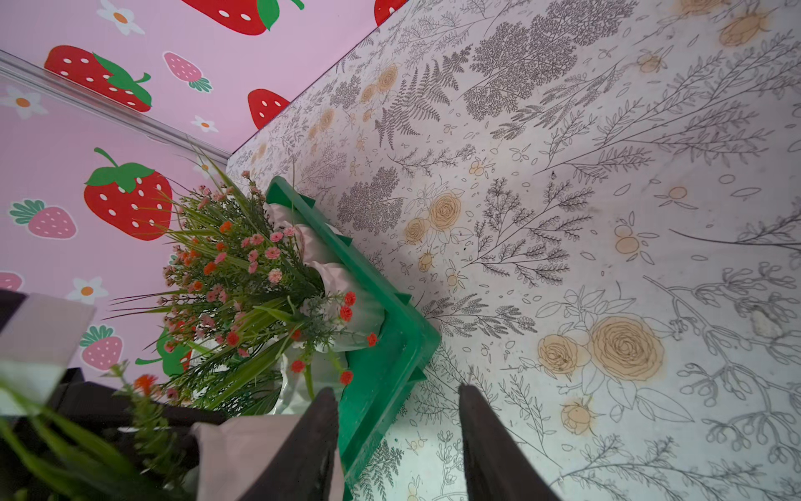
Input: Find the offset of the leaf-print table cover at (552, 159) from the fingertip point, expressed in the gripper frame.
Output: right: 0.135 m; up: 0.041 m; forward: 0.190 m
Input: If the gripper were to line up with the potted gypsophila at (229, 284), would it shift left or right?
Output: left
Input: Still short of the potted gypsophila at (229, 284) after the jaws advance 0.053 m straight ahead? (yes/no)
Output: yes
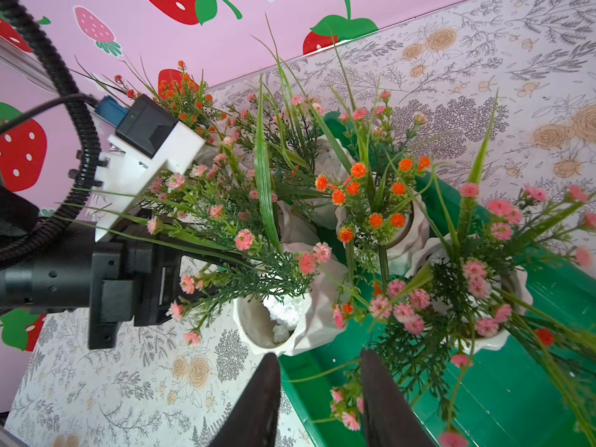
Input: If the gripper were to line up with the white ribbed pot at (432, 252), would it shift left or right?
Output: right
Input: Still short of the white ribbed pot at (432, 252) after the jaws advance 0.06 m straight ahead? (yes/no)
Output: yes
